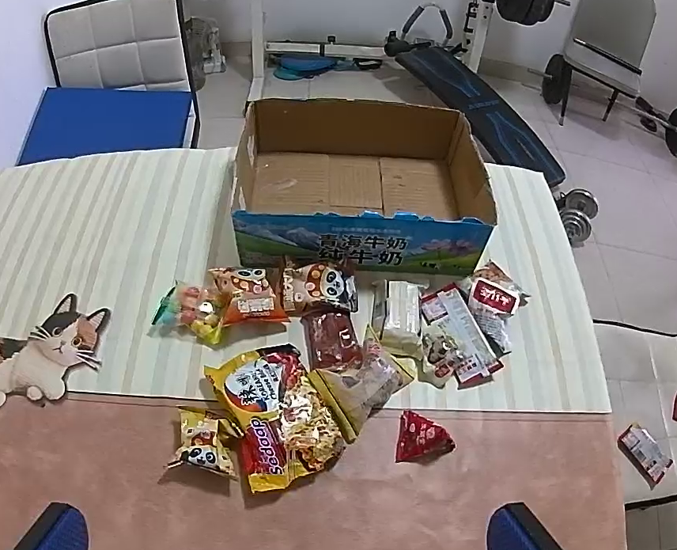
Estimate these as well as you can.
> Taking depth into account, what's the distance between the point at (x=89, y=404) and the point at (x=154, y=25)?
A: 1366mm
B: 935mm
B
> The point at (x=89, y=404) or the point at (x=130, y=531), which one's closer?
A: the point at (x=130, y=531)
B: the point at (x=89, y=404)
A
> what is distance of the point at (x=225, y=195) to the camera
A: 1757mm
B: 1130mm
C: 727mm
C
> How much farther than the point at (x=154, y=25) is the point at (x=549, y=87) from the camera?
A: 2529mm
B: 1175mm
B
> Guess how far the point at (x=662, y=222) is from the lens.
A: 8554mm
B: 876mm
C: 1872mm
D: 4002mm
C
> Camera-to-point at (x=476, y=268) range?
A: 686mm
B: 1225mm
A
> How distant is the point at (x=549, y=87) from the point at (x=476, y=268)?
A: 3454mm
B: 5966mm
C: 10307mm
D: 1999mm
D
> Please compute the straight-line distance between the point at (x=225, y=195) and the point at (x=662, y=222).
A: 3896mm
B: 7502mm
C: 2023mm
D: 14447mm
C
